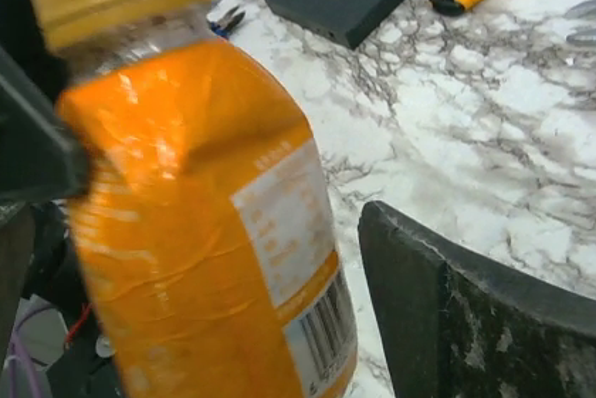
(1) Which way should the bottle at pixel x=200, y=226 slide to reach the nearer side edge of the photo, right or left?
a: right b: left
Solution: b
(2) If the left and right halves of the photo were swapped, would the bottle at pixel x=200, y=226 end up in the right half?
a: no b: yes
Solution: b
